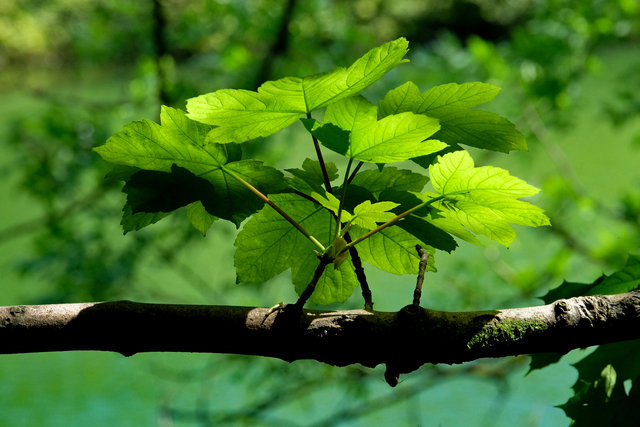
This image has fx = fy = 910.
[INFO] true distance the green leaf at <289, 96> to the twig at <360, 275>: 10 centimetres
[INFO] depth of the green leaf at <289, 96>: 46 centimetres
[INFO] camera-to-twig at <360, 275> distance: 47 centimetres
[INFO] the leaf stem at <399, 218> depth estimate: 45 centimetres
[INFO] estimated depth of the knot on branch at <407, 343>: 43 centimetres
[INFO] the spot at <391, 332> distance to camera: 44 centimetres
